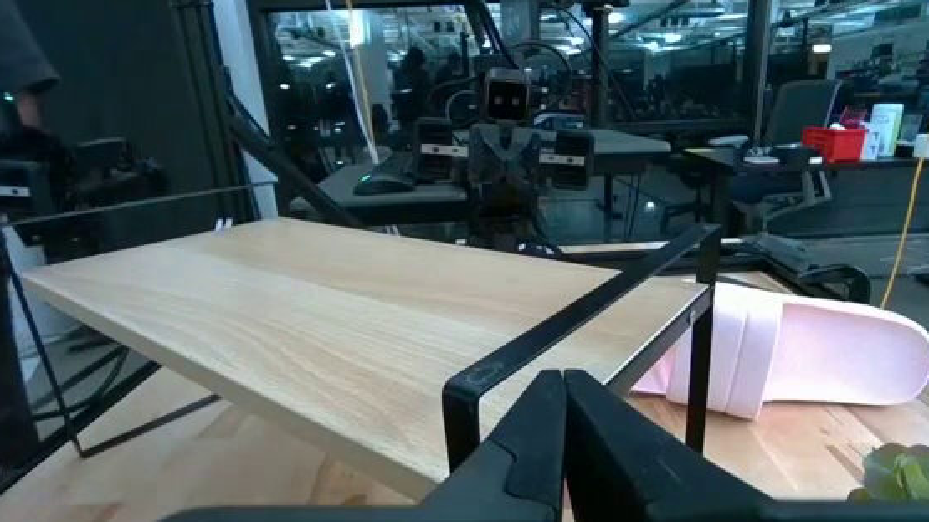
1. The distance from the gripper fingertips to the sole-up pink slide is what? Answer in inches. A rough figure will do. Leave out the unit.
16
